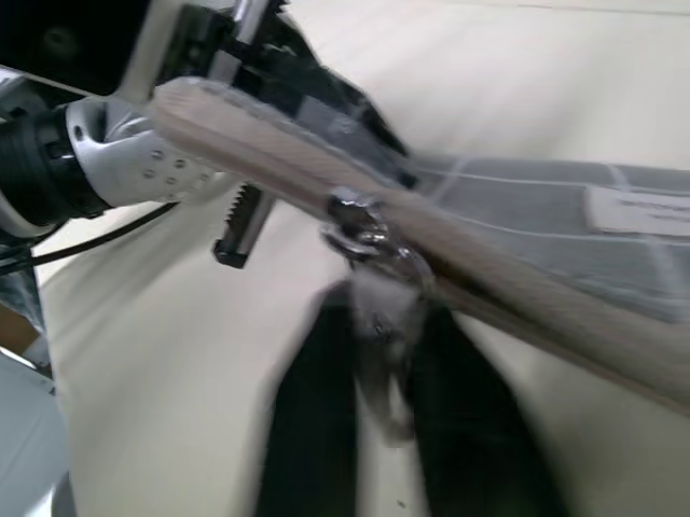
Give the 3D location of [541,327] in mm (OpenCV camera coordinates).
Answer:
(36, 12, 75)

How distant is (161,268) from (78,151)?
0.261 feet

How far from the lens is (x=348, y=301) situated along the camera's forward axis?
78 millimetres

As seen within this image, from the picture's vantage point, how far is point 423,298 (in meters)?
0.076

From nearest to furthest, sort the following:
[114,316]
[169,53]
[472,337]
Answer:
[472,337] < [169,53] < [114,316]

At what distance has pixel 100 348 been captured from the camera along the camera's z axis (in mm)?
232

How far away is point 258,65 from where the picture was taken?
12.5 cm

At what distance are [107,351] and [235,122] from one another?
19.4cm

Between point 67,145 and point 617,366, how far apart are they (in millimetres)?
233

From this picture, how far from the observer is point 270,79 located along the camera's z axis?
0.124 metres

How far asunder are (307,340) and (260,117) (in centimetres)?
4.7

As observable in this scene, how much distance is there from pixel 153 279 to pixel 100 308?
3.8 centimetres

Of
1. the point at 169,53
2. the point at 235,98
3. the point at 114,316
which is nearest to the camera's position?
the point at 235,98

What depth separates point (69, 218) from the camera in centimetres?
22.5

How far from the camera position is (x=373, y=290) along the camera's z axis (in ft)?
0.261

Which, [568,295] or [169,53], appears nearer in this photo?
[568,295]

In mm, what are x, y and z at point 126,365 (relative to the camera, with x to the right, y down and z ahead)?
(-110, 55, 218)

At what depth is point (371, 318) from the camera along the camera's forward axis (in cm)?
7.8

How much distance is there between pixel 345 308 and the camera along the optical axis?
0.246 feet

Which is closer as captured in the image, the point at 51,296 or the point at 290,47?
the point at 290,47

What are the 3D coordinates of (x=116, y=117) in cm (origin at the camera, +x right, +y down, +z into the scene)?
(-10.7, -6.8, 20.3)

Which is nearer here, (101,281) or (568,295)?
(568,295)

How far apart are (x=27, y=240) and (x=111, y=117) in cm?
9.3
